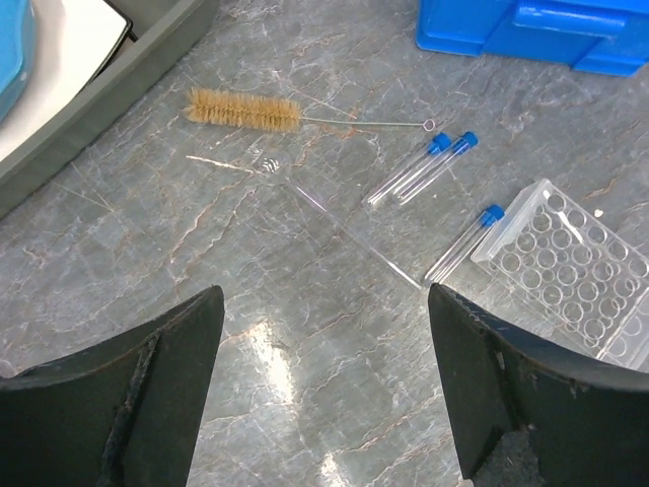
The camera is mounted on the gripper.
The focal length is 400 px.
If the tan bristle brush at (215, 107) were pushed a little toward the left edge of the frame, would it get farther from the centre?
yes
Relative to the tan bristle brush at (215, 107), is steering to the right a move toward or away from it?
away from
